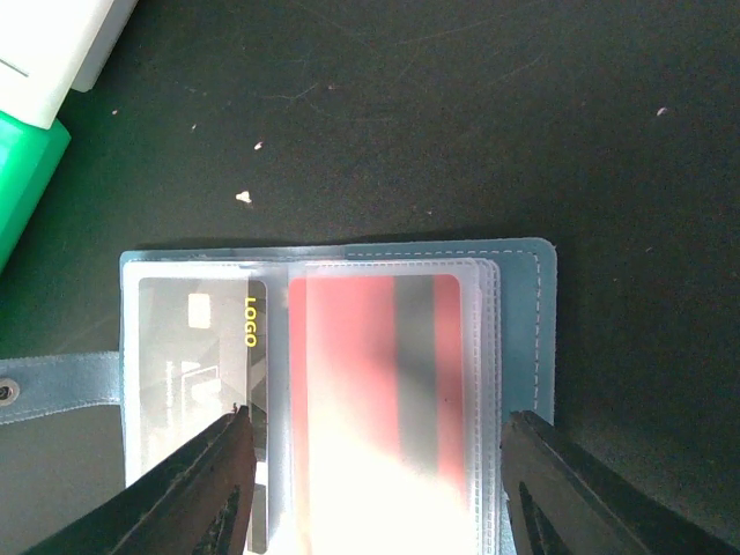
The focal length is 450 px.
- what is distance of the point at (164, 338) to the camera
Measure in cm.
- 15.2 cm
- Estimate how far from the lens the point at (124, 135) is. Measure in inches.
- 7.2 in
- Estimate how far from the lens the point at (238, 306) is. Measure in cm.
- 14.0 cm
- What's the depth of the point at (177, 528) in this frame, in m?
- 0.060 m
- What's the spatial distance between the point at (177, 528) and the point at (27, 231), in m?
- 0.213 m
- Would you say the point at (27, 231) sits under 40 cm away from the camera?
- yes
